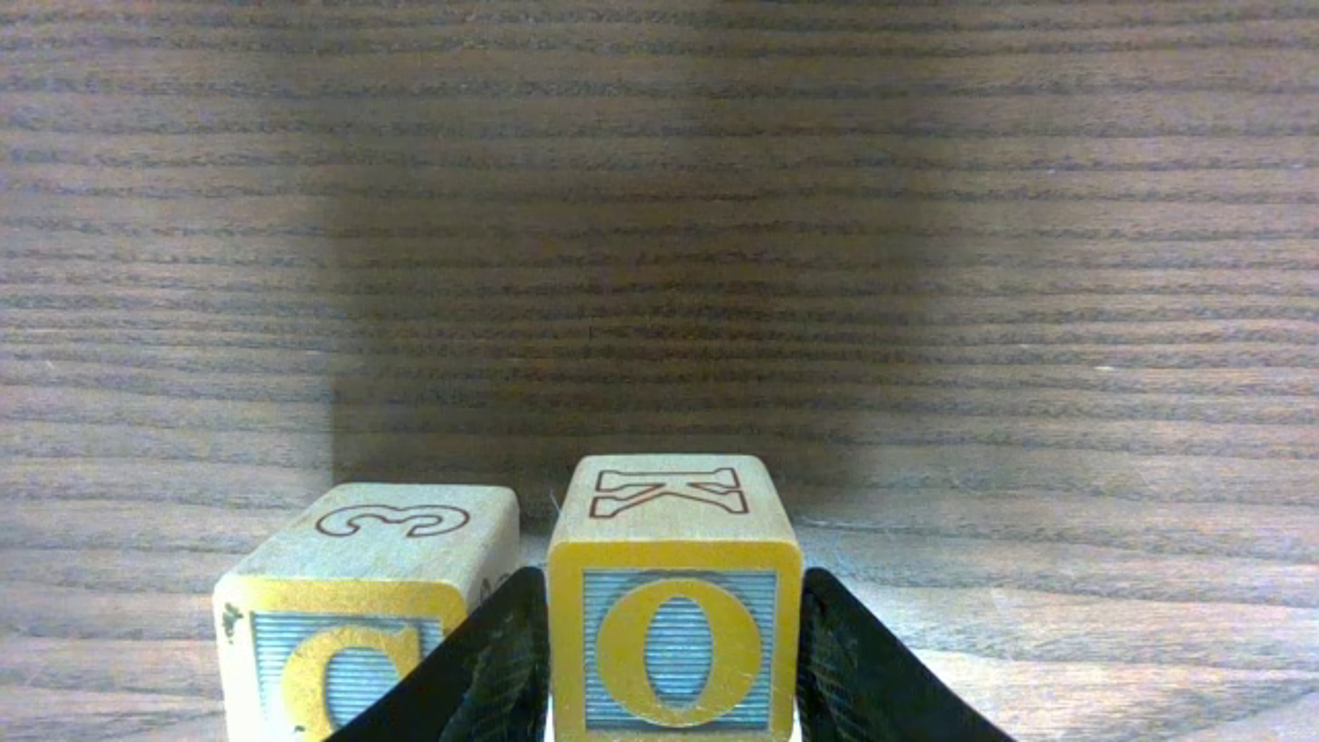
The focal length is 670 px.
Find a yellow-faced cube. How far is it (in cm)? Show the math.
Pixel: (674, 553)
Edge pixels: (551, 598), (798, 598)
Apparent size = 798 - 551 = 247 px
Actual size ≈ 2.8 cm
Distance = focal length × actual size / apparent size = 670 × 2.8 / 247 = 7.6 cm
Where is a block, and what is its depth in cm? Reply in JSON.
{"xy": [341, 600], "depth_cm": 7.7}
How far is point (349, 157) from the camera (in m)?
0.10
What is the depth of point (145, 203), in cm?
9.7
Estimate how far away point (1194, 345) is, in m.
0.10
